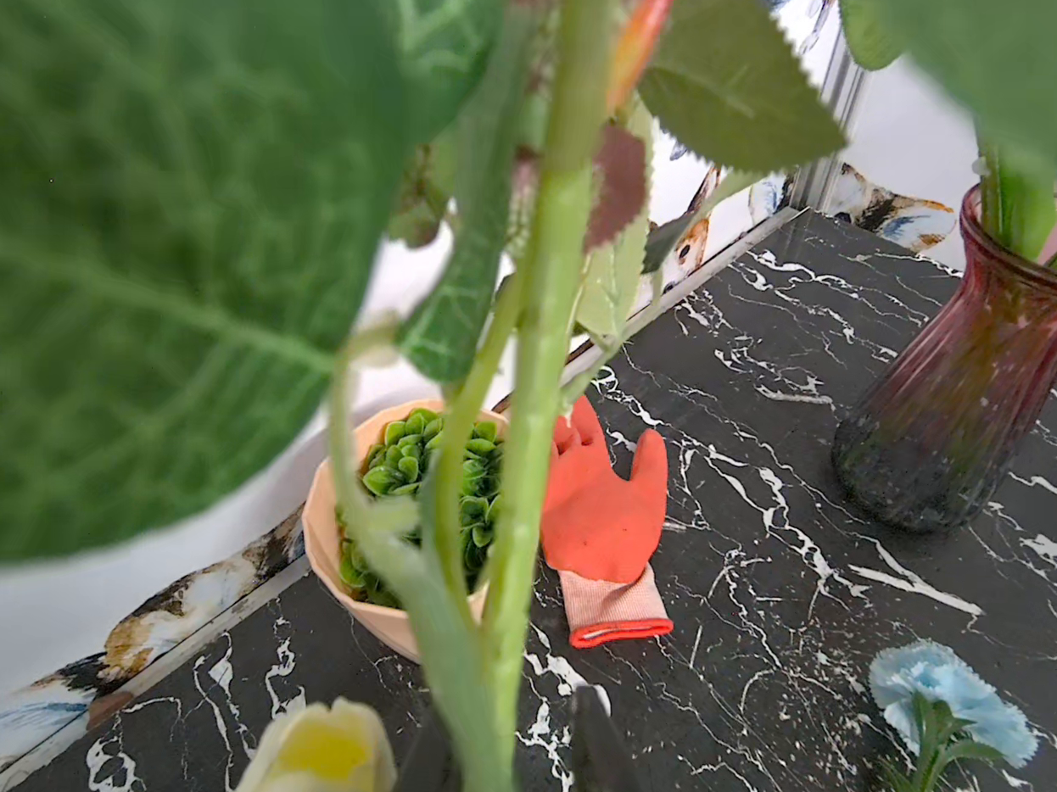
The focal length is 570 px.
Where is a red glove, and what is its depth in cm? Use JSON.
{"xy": [602, 515], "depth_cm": 41.5}
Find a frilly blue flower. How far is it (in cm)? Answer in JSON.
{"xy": [925, 671], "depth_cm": 30.7}
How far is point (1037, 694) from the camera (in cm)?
34.6
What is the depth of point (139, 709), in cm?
37.3
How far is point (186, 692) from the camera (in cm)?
37.9
